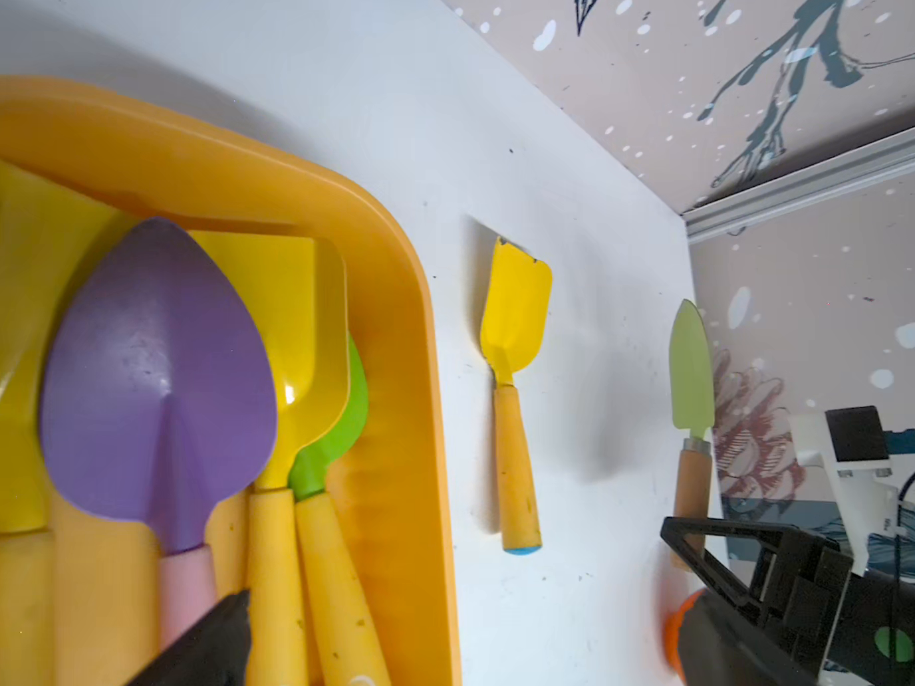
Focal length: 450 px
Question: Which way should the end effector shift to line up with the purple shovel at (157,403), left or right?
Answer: left

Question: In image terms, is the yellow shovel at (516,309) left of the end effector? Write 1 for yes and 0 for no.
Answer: 0

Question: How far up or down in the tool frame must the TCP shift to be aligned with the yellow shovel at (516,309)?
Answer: down: 1.3 inches

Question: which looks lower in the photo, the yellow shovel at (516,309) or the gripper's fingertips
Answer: the gripper's fingertips

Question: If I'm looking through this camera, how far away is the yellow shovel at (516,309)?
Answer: 13.1 inches

